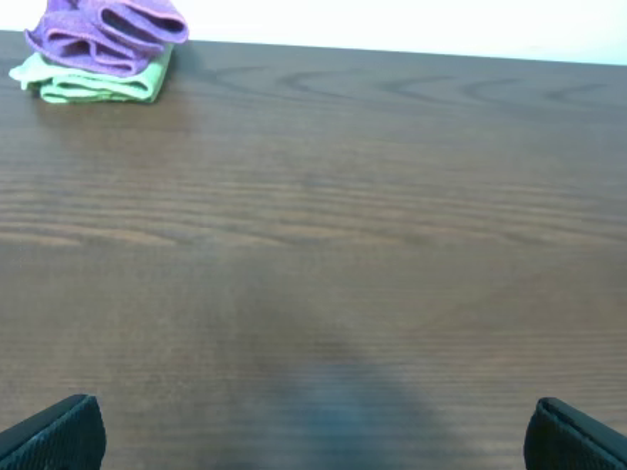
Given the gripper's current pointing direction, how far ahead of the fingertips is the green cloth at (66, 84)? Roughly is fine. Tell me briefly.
370 mm ahead.
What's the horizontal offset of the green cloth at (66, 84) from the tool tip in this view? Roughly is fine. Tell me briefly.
222 mm left, more or less.
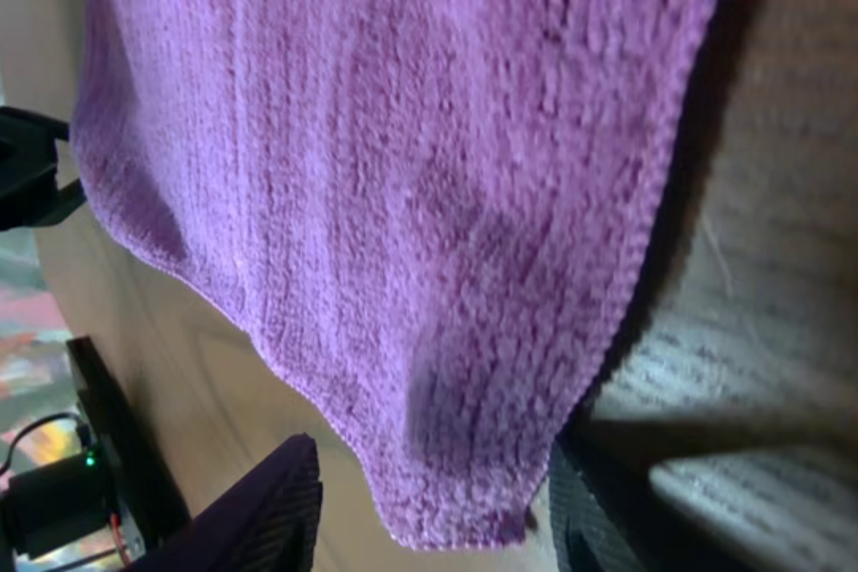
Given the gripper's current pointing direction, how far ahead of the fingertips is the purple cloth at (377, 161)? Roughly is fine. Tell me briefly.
40 mm ahead.
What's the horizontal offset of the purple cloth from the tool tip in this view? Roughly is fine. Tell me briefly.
12 mm left, more or less.
